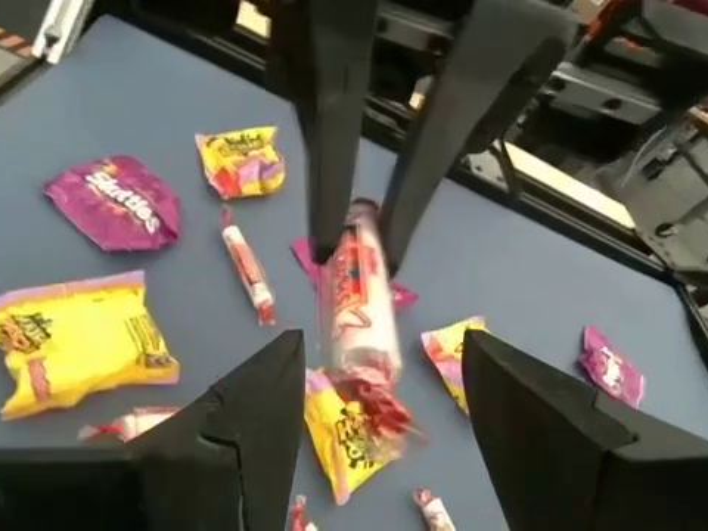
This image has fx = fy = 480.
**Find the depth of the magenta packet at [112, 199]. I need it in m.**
About 0.297m from the camera.

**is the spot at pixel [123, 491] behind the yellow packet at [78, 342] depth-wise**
no

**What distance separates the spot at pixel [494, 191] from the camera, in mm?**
Around 549mm.

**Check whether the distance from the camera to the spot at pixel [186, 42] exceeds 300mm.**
yes

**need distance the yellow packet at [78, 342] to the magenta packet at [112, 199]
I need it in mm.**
Estimated: 112mm.

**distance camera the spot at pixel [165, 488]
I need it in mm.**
Maybe 40mm.

